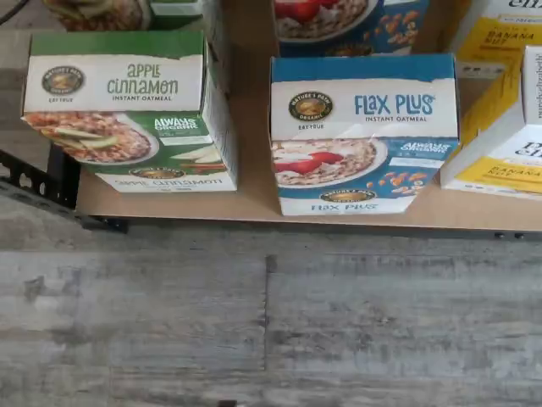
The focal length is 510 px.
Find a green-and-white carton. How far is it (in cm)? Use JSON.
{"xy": [130, 102], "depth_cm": 34.7}
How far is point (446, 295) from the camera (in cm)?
58.6
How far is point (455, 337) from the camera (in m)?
0.577
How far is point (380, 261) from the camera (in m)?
0.597
